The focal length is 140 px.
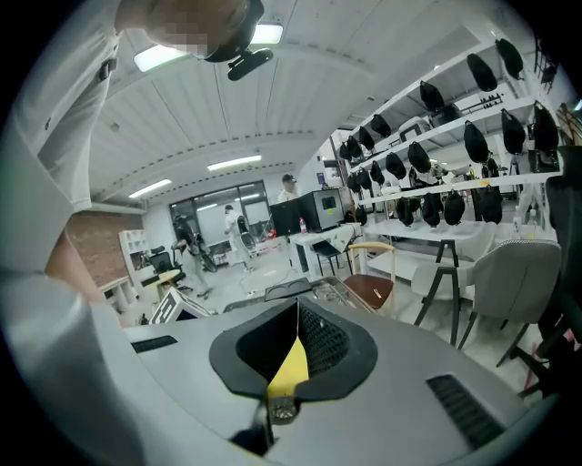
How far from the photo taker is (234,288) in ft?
7.769

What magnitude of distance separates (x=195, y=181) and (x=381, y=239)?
516.2 cm

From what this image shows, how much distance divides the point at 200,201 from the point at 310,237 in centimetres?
442.3

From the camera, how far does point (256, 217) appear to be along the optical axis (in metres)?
4.659

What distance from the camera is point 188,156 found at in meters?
2.183

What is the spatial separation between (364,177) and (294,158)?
11.237ft

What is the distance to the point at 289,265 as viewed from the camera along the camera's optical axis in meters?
2.909

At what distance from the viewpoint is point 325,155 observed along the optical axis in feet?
17.630

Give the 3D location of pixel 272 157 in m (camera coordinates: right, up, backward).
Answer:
(-0.637, 2.157, -3.669)

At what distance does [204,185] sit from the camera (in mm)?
3975

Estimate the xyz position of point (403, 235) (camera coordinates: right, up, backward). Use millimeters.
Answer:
(1053, -39, -1123)

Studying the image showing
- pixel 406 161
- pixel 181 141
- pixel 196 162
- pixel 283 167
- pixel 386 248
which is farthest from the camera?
pixel 283 167

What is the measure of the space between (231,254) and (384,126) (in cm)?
442.4

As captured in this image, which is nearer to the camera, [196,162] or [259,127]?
[259,127]

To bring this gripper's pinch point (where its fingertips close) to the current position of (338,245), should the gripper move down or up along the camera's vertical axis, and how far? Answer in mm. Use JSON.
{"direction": "down", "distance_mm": 102}

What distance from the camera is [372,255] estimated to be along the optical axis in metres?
2.205

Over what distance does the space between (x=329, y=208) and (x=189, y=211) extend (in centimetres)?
475.0

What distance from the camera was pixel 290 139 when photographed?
2689 millimetres

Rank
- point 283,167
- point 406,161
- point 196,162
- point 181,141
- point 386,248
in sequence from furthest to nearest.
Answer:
point 283,167
point 196,162
point 181,141
point 406,161
point 386,248

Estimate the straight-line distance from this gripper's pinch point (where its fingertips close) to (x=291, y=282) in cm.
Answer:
53.8

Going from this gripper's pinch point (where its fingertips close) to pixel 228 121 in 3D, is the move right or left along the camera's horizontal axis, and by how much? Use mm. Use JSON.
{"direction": "left", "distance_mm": 1097}

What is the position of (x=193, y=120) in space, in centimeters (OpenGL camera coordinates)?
(-156.9, 172.0, -148.9)

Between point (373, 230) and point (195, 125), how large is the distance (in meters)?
3.085

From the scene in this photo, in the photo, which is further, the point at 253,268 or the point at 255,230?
the point at 255,230

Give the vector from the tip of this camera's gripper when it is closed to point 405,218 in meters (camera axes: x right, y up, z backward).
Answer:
(0.981, 0.162, -0.906)

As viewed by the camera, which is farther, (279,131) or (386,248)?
(279,131)

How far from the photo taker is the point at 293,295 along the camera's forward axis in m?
0.524
